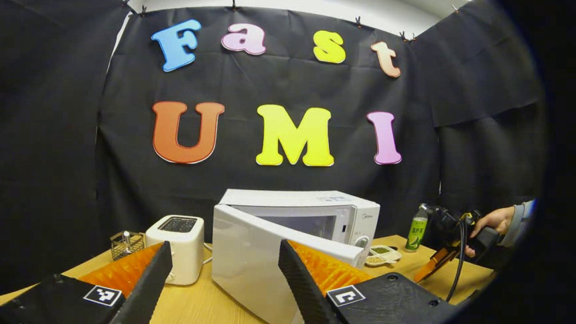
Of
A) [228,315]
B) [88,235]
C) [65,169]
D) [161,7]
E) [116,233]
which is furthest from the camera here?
[161,7]

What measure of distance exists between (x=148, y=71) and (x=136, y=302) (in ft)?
3.337

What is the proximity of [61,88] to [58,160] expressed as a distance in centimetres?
31.2

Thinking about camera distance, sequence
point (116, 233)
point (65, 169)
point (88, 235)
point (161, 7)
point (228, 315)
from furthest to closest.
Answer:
point (161, 7) > point (116, 233) > point (88, 235) > point (65, 169) > point (228, 315)

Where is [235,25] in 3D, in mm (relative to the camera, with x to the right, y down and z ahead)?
(-215, -786, 856)

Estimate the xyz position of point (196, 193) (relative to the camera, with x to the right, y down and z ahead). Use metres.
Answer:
(-0.342, 0.142, 0.750)

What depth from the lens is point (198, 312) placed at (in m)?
0.283

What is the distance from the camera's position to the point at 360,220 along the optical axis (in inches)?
18.55

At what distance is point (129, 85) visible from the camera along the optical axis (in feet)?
2.257

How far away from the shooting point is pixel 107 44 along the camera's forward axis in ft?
1.866

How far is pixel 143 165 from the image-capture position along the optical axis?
69.1 centimetres

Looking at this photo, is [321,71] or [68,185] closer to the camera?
[68,185]

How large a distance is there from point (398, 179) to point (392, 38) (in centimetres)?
97.3

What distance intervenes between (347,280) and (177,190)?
2.564 ft

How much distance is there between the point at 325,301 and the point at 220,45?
1.071 metres

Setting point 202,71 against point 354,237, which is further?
point 202,71

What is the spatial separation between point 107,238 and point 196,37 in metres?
1.164

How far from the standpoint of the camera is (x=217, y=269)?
0.393 m

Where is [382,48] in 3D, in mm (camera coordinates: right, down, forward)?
(614, -720, 1007)

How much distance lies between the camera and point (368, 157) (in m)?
0.923

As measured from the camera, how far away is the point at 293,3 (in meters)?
0.977

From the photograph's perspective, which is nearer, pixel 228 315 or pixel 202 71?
pixel 228 315

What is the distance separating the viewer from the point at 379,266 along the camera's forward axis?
54.6cm
